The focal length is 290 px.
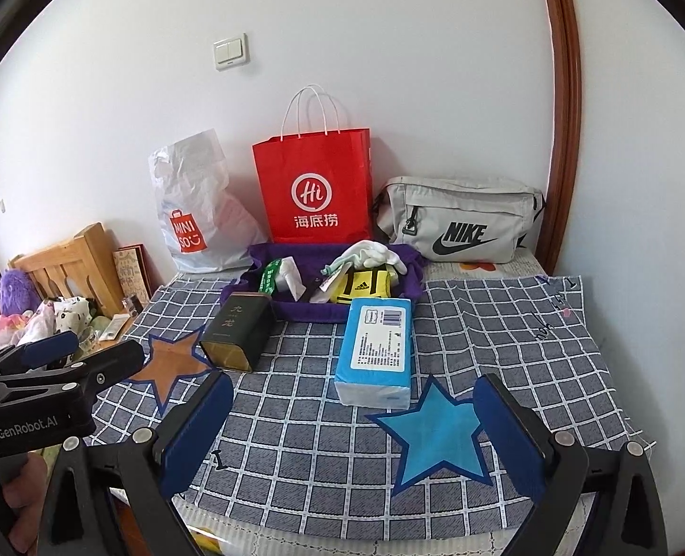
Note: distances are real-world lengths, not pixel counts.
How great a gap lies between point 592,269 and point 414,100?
0.567 m

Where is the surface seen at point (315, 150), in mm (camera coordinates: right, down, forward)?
(-54, -252, 539)

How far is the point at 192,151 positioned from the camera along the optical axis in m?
0.480

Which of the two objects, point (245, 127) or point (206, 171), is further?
point (245, 127)

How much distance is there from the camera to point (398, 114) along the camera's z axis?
587 millimetres

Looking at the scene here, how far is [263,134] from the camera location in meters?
0.638

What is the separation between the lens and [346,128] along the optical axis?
617 millimetres

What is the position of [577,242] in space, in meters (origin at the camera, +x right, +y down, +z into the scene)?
(0.582, -0.098, 0.553)

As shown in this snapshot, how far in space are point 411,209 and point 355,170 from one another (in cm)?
14.3

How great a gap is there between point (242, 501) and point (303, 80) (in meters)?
0.773

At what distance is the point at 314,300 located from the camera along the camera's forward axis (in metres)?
0.504

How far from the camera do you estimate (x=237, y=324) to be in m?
0.409

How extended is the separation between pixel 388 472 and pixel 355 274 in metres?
0.352

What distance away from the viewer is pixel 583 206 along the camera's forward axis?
0.513 metres

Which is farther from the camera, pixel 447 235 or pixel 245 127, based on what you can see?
pixel 245 127

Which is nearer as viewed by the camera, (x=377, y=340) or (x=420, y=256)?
(x=377, y=340)

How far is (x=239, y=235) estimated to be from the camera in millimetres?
618

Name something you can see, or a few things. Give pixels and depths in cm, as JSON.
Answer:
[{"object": "blue star", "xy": [436, 435], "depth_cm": 29.6}, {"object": "blue tissue pack", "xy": [376, 350], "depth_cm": 35.2}, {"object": "purple fabric tray", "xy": [295, 309], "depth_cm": 48.1}, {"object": "dark green tin", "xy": [238, 329], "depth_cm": 40.1}]
